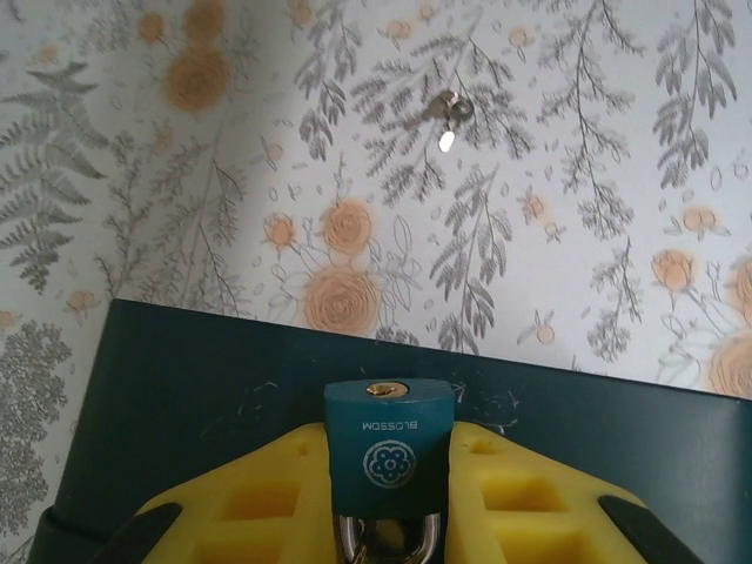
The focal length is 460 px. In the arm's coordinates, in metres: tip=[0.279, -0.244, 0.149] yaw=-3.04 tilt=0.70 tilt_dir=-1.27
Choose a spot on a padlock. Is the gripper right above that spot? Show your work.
Padlock: pixel (388, 428)
Spot straight below the gripper: (382, 452)
Gap right in the picture ≈ 0.004 m
Gap up in the picture ≈ 0.006 m
Picture right, in the arm's axes = (cos(yaw), sin(yaw)) = (cos(-3.04), sin(-3.04)) = (-0.995, -0.101)
Picture up, in the arm's axes = (-sin(yaw), cos(yaw)) = (0.101, -0.995)
Move = gap right · picture right + gap up · picture up = 0.004 · (-0.995, -0.101) + 0.006 · (0.101, -0.995) = (-0.003, -0.006) m
Goal = tip + move = (0.279, -0.244) + (-0.003, -0.006) = (0.276, -0.250) m
Distance to move = √((-0.003)² + (-0.006)²) = 0.007 m
Lined up (within 0.02 m)? 0.007 < 0.02, so yes
